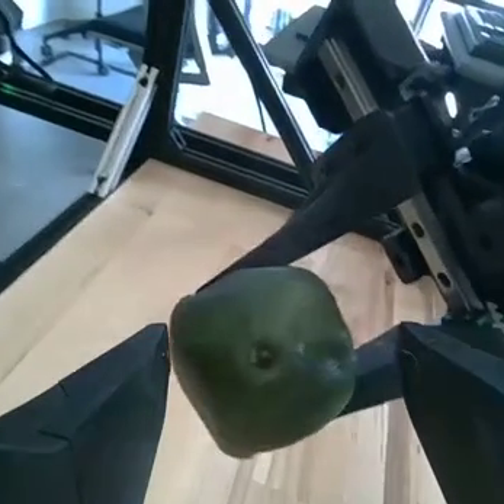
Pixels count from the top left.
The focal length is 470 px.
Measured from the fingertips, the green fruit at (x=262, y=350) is 0.8 centimetres away.
